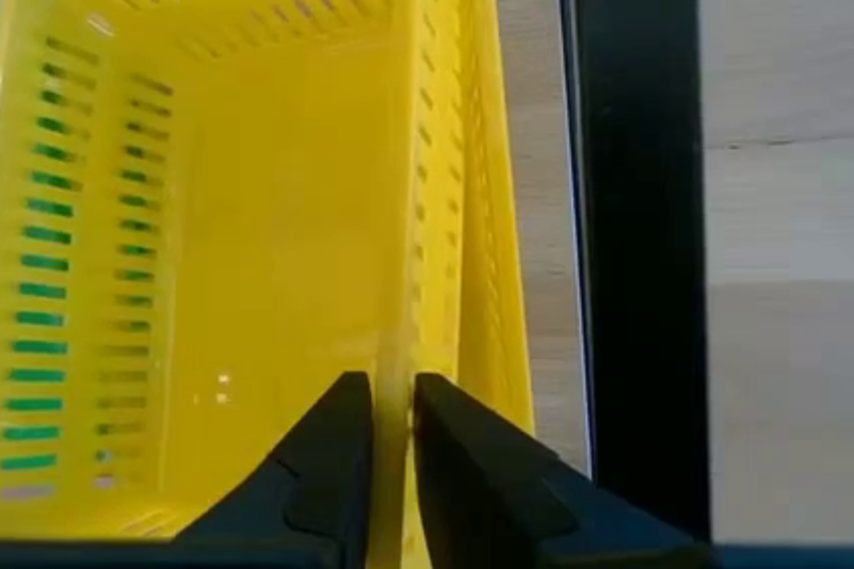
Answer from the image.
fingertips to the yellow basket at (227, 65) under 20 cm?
yes
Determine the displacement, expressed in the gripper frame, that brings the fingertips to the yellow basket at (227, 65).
4.5 cm to the left, 4.8 cm up, 11.5 cm forward
